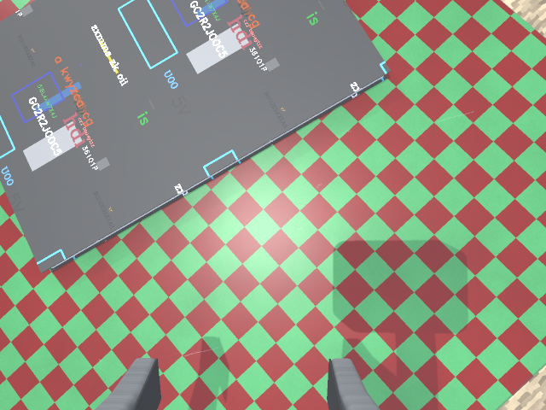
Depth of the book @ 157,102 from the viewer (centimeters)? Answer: 20.9 centimeters
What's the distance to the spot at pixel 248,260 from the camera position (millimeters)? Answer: 203 millimeters
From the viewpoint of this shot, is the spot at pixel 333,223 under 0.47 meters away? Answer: Yes
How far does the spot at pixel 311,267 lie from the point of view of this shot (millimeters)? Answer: 199 millimeters
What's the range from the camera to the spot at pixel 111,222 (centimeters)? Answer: 20.4 centimeters
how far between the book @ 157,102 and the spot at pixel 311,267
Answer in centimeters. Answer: 12.6 centimeters
